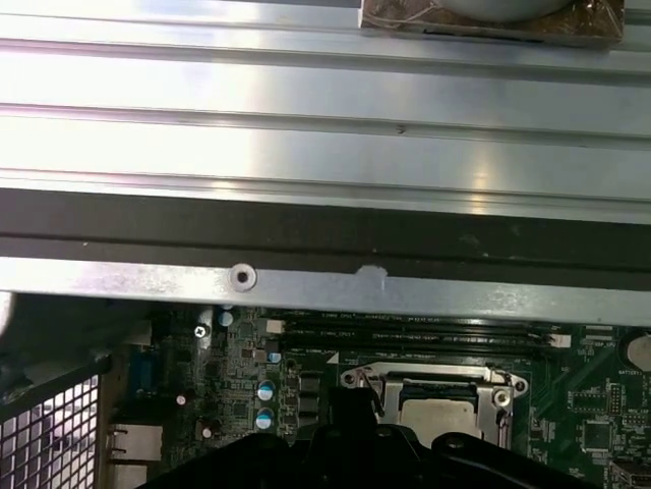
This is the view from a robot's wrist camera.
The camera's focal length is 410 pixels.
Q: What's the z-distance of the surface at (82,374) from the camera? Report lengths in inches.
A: Roughly 6.6 inches from the viewpoint.
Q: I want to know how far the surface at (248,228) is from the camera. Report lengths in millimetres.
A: The surface at (248,228) sits about 71 millimetres away.
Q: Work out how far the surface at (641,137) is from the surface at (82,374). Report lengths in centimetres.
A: Somewhere around 33.6 centimetres.
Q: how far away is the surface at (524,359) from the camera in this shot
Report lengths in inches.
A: I'd say 8.7 inches.
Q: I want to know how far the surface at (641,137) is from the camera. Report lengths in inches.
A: The depth is 9.9 inches.
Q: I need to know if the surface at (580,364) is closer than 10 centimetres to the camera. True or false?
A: false
